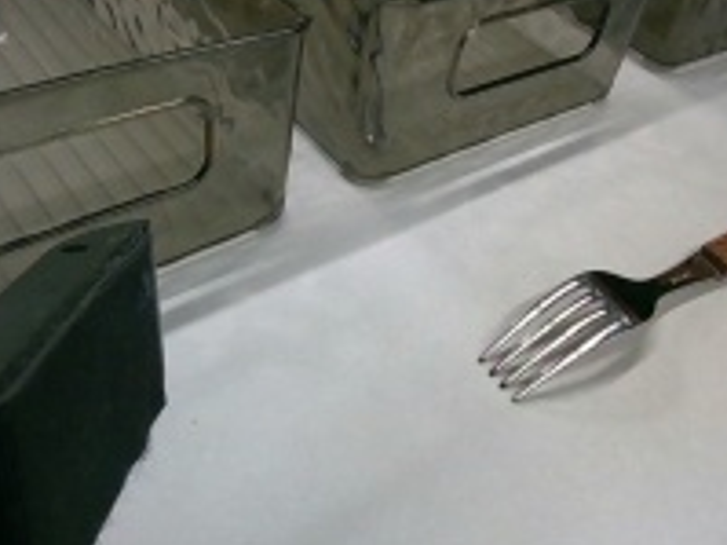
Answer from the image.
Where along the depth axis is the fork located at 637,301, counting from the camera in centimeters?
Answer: That's 25.1 cm.
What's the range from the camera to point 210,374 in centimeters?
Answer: Approximately 22.9 cm.
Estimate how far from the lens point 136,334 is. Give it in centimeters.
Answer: 9.2 cm or so.
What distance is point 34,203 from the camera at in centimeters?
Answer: Its depth is about 26.4 cm.
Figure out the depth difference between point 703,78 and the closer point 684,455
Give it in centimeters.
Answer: Roughly 16.3 cm farther from the camera.
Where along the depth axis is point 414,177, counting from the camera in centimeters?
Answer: The camera is 30.4 cm from point 414,177.
